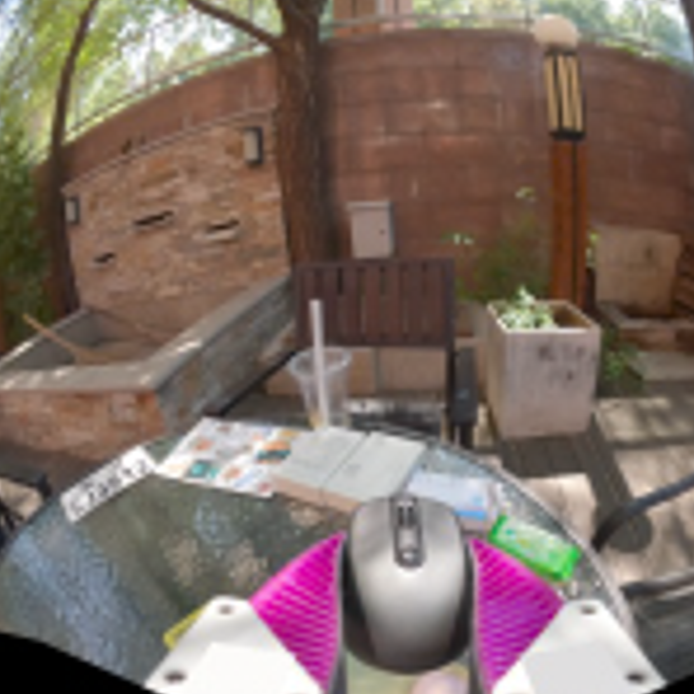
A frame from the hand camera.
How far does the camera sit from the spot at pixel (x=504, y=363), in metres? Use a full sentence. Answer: Along the camera's viewing axis, the spot at pixel (x=504, y=363) is 1.567 m out.
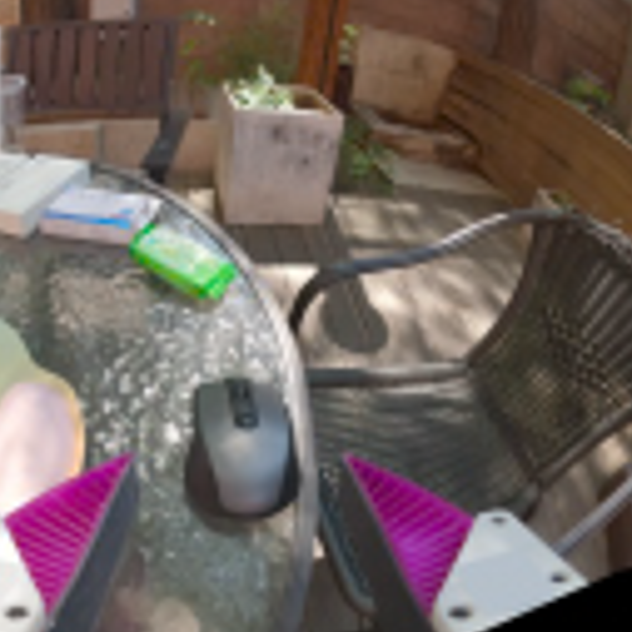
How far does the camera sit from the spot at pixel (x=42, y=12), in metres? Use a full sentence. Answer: Along the camera's viewing axis, the spot at pixel (x=42, y=12) is 1.886 m out.
